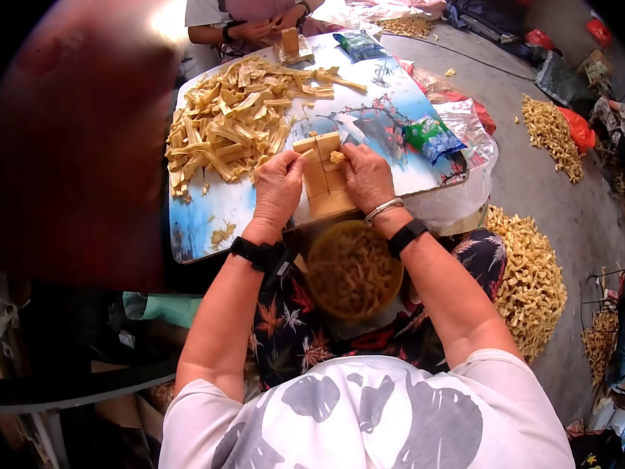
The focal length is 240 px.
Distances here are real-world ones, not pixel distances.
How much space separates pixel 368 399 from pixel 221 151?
0.471 meters

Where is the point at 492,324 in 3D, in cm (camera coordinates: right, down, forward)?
(22.0, 10.5, 21.7)

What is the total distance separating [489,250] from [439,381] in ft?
0.893

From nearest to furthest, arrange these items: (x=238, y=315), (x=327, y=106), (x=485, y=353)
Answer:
(x=485, y=353), (x=238, y=315), (x=327, y=106)

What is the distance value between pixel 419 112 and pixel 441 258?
1.071 feet

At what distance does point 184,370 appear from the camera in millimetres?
226

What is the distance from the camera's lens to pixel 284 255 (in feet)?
1.153

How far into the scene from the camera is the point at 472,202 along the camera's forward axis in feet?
1.511

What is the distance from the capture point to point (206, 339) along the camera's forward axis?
0.803 feet

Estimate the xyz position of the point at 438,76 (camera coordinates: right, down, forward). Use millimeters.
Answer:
(537, -708, 782)

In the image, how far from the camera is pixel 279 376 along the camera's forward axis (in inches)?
15.57

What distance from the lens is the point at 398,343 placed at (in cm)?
43.6

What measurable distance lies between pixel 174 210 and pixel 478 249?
0.604 m

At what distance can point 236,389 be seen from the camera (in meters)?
0.256

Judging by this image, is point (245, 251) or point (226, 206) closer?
point (245, 251)

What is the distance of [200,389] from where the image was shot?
20.0cm

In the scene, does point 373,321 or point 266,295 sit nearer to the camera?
point 266,295

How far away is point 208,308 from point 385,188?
0.934ft

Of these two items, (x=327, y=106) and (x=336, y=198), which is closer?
(x=336, y=198)

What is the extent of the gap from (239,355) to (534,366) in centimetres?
116.8

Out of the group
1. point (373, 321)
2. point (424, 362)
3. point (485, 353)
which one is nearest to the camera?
point (485, 353)

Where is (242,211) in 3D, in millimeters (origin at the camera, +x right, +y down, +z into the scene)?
(-122, -41, 412)

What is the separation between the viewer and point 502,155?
831 millimetres
